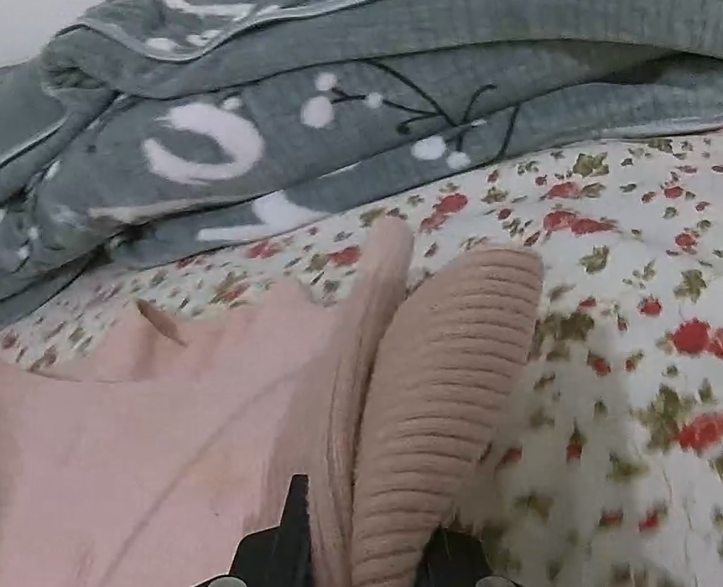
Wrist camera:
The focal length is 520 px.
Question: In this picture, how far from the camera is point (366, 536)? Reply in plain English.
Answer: Point (366, 536) lies at roughly 8.2 cm from the camera.

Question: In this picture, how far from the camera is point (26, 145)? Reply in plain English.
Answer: Point (26, 145) lies at roughly 42.7 cm from the camera.

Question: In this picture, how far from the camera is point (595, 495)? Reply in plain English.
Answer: Point (595, 495) lies at roughly 15.1 cm from the camera.

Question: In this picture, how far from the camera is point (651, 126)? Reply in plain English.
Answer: Point (651, 126) lies at roughly 29.0 cm from the camera.

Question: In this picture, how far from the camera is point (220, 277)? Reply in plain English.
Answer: Point (220, 277) lies at roughly 38.0 cm from the camera.

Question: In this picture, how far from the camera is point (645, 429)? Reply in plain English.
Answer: Point (645, 429) lies at roughly 16.1 cm from the camera.

